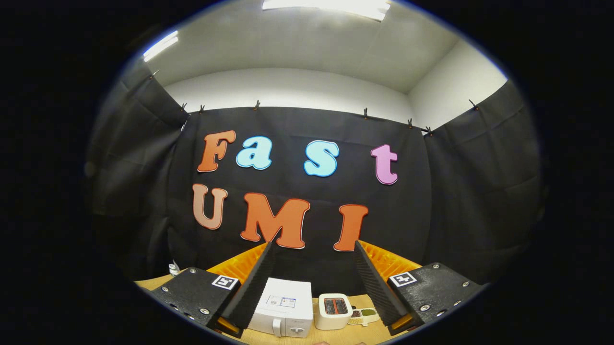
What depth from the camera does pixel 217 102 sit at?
167.5 cm

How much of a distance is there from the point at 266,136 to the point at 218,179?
0.413m

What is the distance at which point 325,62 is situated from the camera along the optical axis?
177.3 cm

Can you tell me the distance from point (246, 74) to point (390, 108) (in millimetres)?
2364

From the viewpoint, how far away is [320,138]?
88.5 cm

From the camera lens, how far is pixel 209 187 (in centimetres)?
79.6

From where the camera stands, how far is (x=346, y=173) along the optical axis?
0.819m

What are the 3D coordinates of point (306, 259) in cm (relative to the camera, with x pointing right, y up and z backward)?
(-3.0, -46.7, -69.1)

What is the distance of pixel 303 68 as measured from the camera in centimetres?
193.9

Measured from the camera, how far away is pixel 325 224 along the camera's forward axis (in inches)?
29.20

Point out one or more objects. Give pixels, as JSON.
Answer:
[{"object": "white toaster", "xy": [333, 312]}, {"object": "boxy white microwave", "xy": [283, 309]}, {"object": "white ceiling", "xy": [297, 43]}, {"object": "light wooden tabletop", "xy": [331, 335]}]

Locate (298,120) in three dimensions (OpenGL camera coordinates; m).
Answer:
(-0.087, 0.425, -0.931)

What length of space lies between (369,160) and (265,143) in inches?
24.21

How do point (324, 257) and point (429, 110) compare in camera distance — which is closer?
point (324, 257)

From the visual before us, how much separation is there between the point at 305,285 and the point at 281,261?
0.211 meters

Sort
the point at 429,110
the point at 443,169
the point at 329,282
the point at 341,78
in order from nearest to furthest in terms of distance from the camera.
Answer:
the point at 329,282 → the point at 443,169 → the point at 429,110 → the point at 341,78

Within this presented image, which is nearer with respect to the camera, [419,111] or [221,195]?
[221,195]

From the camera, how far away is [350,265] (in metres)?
0.684
